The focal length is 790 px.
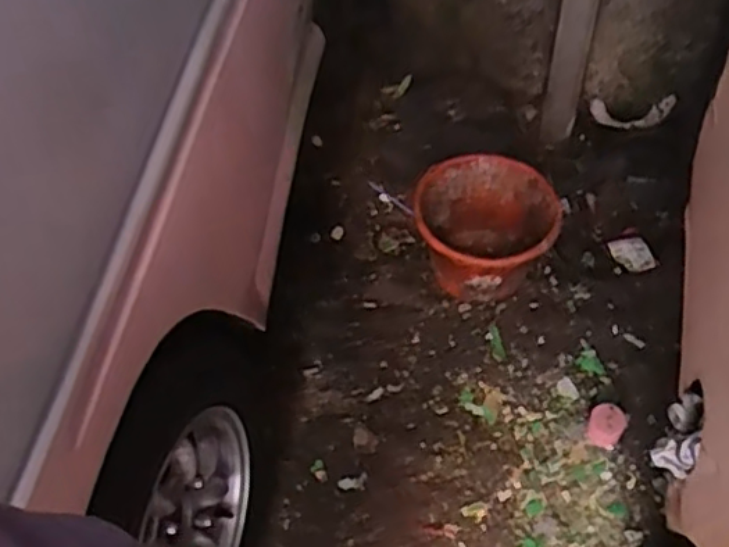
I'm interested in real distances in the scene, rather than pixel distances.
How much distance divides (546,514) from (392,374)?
371mm

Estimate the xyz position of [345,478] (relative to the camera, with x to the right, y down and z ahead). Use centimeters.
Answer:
(-3.4, 36.0, 138.0)

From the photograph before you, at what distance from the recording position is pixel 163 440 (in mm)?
920

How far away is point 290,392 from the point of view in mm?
1485

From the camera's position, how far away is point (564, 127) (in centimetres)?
166.0

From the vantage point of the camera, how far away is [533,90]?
1662 millimetres

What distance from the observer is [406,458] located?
1390 millimetres

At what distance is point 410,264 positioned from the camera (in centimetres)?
158.0

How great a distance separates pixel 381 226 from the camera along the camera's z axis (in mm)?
1669

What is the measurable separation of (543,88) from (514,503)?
2.809 ft

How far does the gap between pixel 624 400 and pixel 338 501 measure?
0.543m

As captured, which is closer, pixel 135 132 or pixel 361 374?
pixel 135 132

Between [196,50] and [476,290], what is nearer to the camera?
[196,50]

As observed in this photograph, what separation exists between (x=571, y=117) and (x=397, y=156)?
1.243 ft

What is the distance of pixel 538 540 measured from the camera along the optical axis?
1.291 metres

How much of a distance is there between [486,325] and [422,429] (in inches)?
9.47

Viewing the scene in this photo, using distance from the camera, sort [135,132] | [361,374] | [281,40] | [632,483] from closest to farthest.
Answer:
[135,132] < [281,40] < [632,483] < [361,374]

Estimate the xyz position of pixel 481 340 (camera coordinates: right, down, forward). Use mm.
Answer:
(223, 129, 1494)

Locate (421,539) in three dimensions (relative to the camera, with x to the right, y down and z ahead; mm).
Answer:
(95, 444, 1308)

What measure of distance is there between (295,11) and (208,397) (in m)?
0.576

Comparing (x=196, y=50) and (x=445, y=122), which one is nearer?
(x=196, y=50)

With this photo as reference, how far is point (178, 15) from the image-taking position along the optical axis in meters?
0.867

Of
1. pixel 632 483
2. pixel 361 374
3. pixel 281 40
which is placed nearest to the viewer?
pixel 281 40
